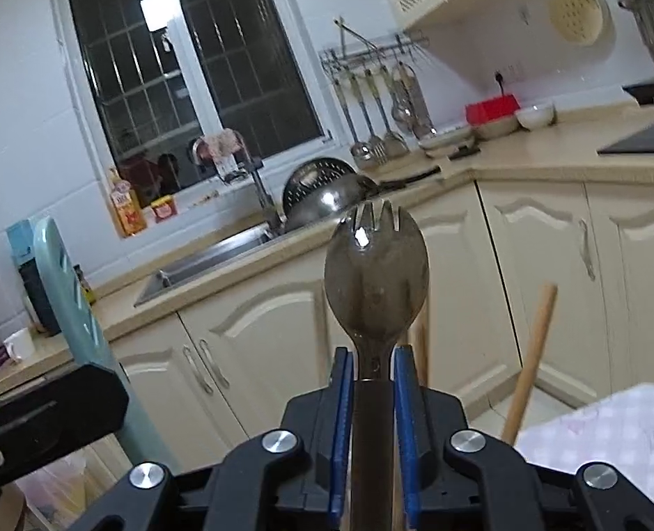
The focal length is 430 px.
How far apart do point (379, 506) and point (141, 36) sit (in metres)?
1.795

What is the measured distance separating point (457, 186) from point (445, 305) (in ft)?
1.104

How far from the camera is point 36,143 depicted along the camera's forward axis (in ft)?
4.185

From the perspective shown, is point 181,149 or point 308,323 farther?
point 181,149

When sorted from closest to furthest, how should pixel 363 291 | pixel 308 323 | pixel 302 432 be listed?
pixel 302 432 < pixel 363 291 < pixel 308 323

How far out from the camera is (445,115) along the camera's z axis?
1.686 meters

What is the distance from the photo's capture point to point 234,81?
1.548 meters

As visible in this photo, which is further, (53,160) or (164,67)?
(164,67)

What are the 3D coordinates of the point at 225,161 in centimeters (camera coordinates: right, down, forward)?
(-36.4, -36.2, 146.5)

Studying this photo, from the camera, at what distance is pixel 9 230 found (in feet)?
4.017

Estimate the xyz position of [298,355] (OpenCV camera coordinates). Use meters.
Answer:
(-0.075, 0.230, 1.091)

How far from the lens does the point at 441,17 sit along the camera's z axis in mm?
1446

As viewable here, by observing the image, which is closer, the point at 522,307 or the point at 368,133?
the point at 522,307

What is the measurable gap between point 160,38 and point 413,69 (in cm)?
104.0

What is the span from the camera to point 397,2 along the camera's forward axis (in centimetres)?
148.1

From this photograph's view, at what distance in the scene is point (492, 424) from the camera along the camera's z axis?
4.057 feet

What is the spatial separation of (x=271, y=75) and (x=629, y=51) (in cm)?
130.3

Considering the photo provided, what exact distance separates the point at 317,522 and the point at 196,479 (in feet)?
0.086

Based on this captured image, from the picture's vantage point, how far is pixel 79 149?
1.350 metres

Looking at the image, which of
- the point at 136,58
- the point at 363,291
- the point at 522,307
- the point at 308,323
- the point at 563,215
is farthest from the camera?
the point at 136,58

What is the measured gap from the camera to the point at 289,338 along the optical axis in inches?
42.38

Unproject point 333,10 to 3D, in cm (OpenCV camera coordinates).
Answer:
(0.2, -100.6, 149.5)

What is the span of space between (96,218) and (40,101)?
50.6 centimetres
